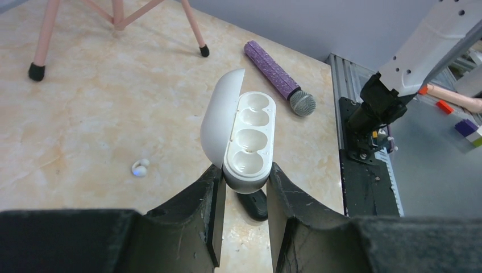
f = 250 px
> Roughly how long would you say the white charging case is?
approximately 2.6 inches
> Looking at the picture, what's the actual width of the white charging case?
approximately 1.5 inches
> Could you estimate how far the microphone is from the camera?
approximately 20.5 inches
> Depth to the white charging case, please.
approximately 5.2 inches
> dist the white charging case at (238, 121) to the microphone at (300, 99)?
approximately 16.3 inches
